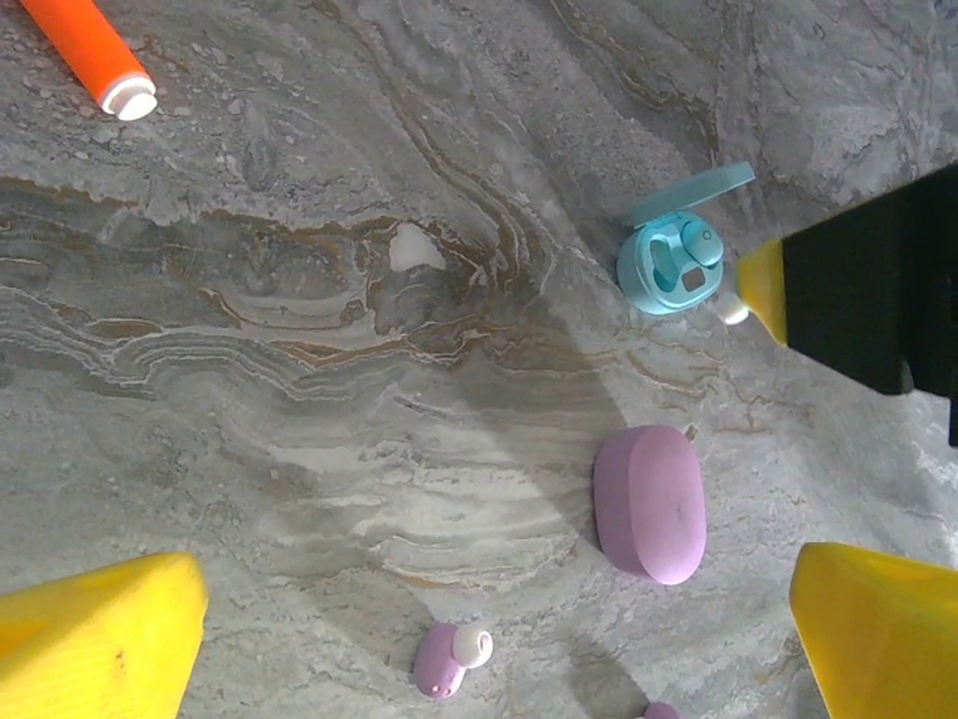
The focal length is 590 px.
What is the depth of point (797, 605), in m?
0.093
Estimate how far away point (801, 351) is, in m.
0.185
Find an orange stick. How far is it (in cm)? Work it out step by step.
Position in the image: (98, 56)
Edges: (70, 68), (116, 33)
Size in pixels = √((116 − 70)² + (68 − 33)²) = 58 px
Physical size ≈ 1.6 cm
Depth = focal length × physical size ÷ size in pixels = 590 × 1.6 ÷ 58 = 16.3 cm
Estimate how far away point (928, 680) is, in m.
0.066
